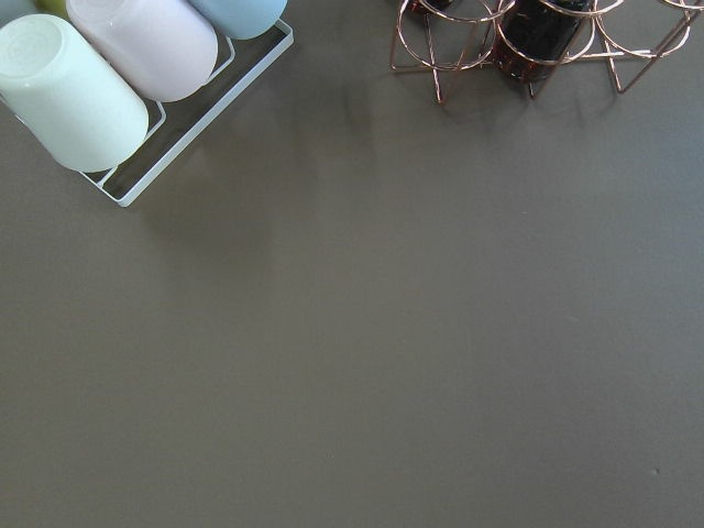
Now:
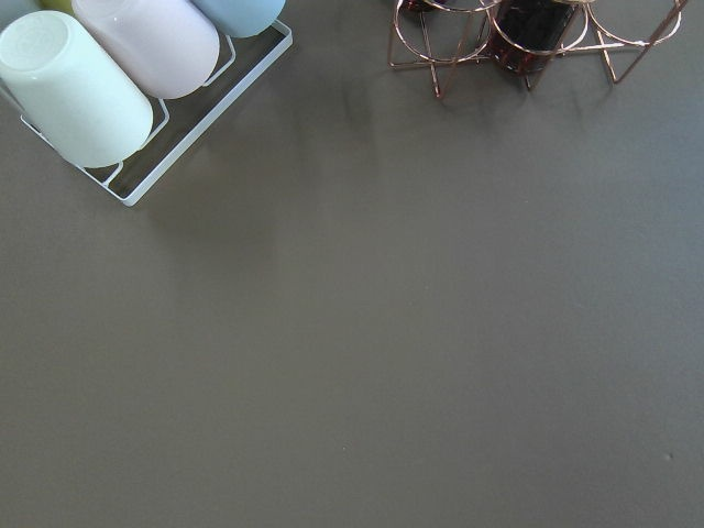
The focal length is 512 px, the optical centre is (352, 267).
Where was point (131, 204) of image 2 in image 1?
[125, 204]
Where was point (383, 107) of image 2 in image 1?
[383, 111]
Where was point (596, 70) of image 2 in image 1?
[601, 79]
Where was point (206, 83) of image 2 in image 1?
[205, 82]
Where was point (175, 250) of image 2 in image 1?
[170, 253]
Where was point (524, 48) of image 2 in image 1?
[528, 57]
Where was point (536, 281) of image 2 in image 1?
[531, 293]
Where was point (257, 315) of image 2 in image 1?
[251, 321]
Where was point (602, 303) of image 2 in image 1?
[596, 317]
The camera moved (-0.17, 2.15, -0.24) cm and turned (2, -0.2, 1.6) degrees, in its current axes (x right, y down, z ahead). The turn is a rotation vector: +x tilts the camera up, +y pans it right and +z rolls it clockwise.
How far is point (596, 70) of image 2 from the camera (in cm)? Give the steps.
Match in image 1: (601, 79)
Lens distortion: small
Corrected for the turn = (601, 79) rotated by (-2, 0.2, -1.6) degrees = (595, 92)
Disparity in y = 92 - 70 = 22 px
Pixels from centre = 92 - 267 = -175 px
Depth = (focal length * move down - pixels from centre * move ahead) / disparity = (512 * 2.15 - (-175) * (-0.24)) / 22 = (1100.8 - 42) / 22 = 1058.8 / 22 = 48.1 cm
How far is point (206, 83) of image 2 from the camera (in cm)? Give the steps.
Match in image 1: (205, 82)
Lens distortion: small
Corrected for the turn = (205, 82) rotated by (-2, 0.2, -1.6) degrees = (204, 106)
Disparity in y = 106 - 83 = 23 px
Pixels from centre = 106 - 267 = -161 px
Depth = (focal length * move down - pixels from centre * move ahead) / disparity = (512 * 2.15 - (-161) * (-0.24)) / 23 = (1100.8 - 38.64) / 23 = 1062.16 / 23 = 46.2 cm
